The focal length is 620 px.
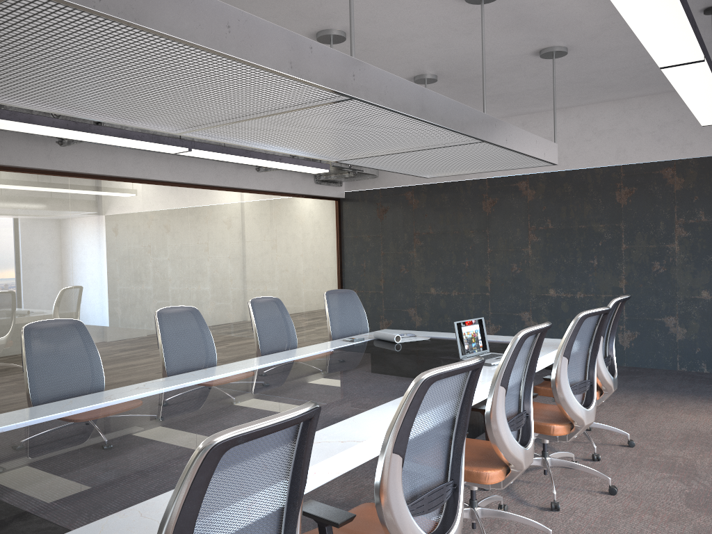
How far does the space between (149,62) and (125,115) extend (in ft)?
3.31

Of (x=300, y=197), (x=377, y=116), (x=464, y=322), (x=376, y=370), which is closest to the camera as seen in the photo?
(x=377, y=116)

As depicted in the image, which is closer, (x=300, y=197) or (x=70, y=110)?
(x=70, y=110)

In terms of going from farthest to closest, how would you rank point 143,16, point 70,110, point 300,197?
point 300,197 → point 70,110 → point 143,16

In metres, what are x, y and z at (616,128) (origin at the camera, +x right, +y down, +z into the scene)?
(3.28, -1.74, 7.76)

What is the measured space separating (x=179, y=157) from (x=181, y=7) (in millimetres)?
5480

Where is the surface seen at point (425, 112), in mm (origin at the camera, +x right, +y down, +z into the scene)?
(411, -906, 3626)

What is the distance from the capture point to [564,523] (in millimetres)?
3410

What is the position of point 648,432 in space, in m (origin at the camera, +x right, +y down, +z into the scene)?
(2.38, 1.35, 5.02)

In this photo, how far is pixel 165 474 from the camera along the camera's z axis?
2.23 m

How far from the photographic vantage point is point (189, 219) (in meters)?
7.69

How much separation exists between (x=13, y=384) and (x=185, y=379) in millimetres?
2998

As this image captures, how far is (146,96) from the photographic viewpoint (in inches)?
118

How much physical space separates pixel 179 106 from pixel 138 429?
1.62 meters

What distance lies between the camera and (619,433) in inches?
198

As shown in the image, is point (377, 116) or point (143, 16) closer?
point (143, 16)

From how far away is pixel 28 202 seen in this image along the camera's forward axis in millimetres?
6055

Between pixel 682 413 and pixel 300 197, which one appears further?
pixel 300 197

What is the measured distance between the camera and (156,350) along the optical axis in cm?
727

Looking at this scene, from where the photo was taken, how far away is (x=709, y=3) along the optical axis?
15.4 feet

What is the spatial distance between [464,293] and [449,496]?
22.7ft

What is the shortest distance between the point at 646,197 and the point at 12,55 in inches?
282

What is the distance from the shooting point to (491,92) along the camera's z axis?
23.5 ft
